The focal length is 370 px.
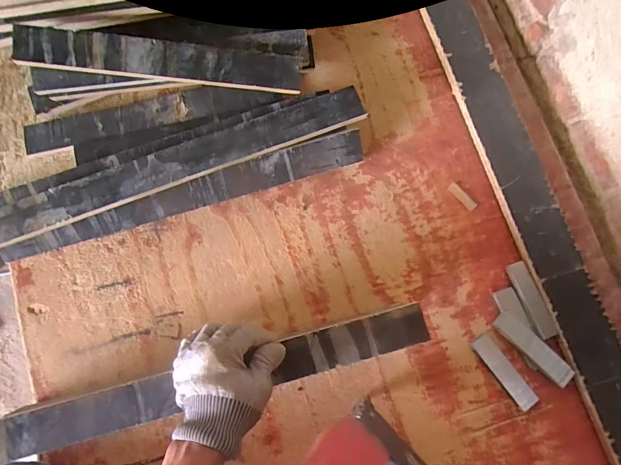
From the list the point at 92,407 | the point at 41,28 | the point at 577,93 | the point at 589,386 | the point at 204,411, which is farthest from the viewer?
the point at 577,93

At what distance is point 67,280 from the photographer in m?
0.482

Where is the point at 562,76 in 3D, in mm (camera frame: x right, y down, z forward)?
(375, -235, 595)

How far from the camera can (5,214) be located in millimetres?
433

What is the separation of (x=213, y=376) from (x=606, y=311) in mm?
538

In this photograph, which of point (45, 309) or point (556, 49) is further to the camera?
point (556, 49)

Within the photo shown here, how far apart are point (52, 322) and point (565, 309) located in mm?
690

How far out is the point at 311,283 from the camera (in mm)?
513

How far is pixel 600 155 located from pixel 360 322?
43.8 centimetres

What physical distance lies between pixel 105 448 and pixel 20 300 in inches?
8.99

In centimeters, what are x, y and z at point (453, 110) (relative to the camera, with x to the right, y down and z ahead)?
(21.2, -18.3, 57.7)

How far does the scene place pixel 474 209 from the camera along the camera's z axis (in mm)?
558

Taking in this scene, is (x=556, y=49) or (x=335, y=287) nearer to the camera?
(x=335, y=287)

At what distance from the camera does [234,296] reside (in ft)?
1.644

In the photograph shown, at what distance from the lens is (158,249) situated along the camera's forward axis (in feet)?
1.637

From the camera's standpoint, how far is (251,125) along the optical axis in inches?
19.36

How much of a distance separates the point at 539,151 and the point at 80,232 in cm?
67.4

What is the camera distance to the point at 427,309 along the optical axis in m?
0.524

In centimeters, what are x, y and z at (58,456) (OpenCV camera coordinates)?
(-32.3, 28.7, 44.3)

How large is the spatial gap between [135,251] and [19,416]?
0.746ft

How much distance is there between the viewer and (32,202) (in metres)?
0.447

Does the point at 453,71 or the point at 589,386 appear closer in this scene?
the point at 589,386

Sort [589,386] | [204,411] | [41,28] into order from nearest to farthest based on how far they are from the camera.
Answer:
[204,411]
[41,28]
[589,386]
